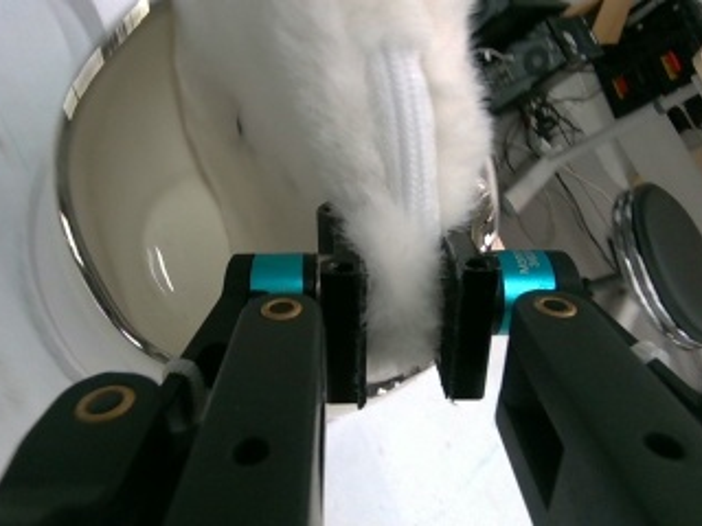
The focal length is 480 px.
- camera range to the white fluffy pouch at x=327, y=112 (millimeters): 96
- depth at the surface at x=564, y=143 (millimeters): 1819
- the surface at x=352, y=110 z-depth (millimeters): 95
- the surface at x=64, y=288 depth from viewpoint (millimeters): 159
- the surface at x=468, y=415 depth value (millimeters): 265
- the surface at x=523, y=413 depth value (millimeters): 78
